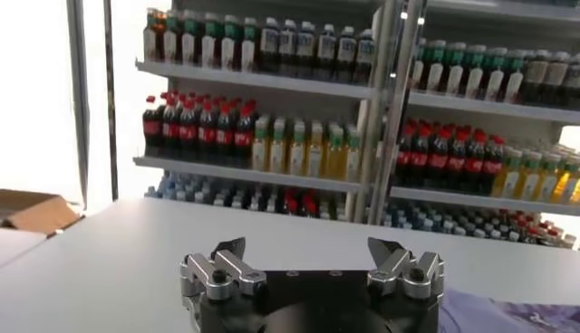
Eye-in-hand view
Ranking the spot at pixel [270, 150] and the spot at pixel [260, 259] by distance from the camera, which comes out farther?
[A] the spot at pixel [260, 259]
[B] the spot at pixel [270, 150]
B
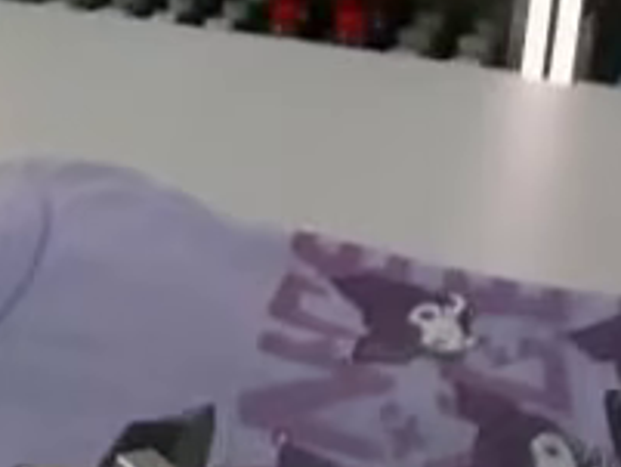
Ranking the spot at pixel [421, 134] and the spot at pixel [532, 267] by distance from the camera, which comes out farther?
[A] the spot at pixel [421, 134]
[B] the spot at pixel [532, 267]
A
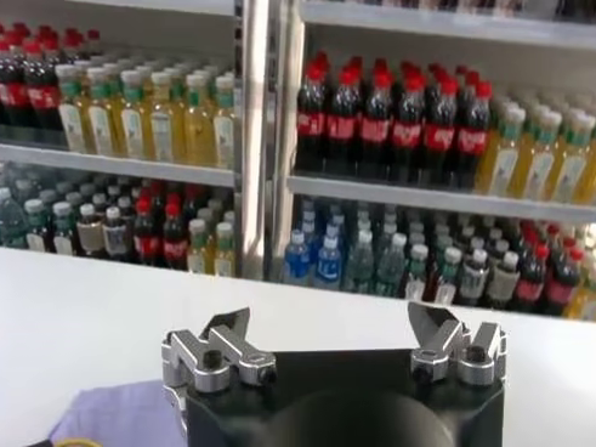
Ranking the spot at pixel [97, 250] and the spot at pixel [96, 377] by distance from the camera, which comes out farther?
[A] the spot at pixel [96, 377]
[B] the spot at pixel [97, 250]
B
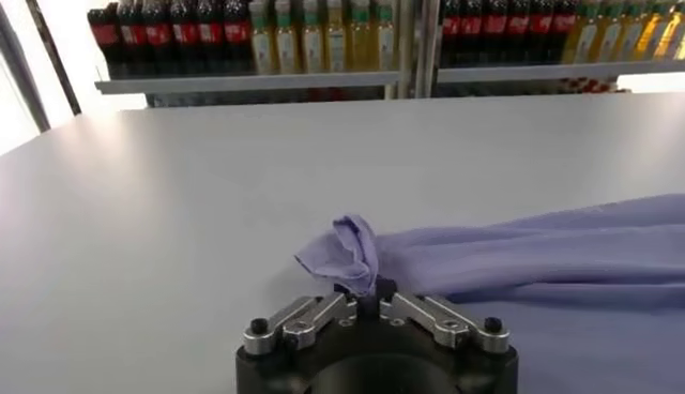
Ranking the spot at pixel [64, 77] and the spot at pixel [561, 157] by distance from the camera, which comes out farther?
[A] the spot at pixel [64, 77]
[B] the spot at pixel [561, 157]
A
